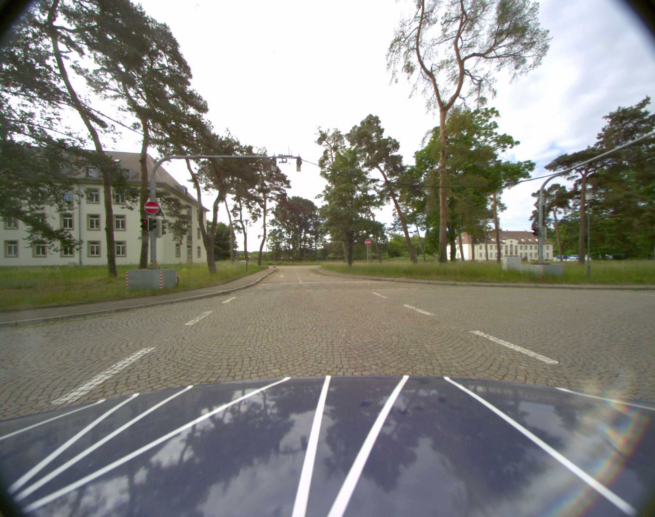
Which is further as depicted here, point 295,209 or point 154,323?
point 295,209

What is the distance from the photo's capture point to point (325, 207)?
26503 millimetres

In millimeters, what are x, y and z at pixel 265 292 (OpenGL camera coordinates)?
(-3286, -1624, -11959)

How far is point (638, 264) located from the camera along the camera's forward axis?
1398cm

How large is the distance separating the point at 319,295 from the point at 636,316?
9.97 meters

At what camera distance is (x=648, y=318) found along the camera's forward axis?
6.35 m

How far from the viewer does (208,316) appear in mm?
6811

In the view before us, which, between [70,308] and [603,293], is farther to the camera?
[603,293]

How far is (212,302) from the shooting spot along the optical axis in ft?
31.7

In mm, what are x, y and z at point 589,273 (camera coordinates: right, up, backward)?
(16860, -797, -14863)

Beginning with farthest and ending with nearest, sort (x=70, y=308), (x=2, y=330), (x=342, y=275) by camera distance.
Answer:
(x=342, y=275) → (x=70, y=308) → (x=2, y=330)

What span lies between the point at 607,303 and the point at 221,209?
4780 cm

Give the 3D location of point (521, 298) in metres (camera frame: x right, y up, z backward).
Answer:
(8.26, -1.58, -9.87)

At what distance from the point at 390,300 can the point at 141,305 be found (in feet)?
31.3

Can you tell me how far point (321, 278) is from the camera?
1971cm

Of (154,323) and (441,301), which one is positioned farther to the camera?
(441,301)

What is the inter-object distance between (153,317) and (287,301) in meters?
4.19

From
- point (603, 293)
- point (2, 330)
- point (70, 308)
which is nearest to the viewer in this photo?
point (2, 330)

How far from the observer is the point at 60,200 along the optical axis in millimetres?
13042

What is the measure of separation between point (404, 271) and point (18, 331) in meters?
18.7

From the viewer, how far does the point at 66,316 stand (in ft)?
22.9

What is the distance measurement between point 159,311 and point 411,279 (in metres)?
15.3

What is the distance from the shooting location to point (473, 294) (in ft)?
35.4
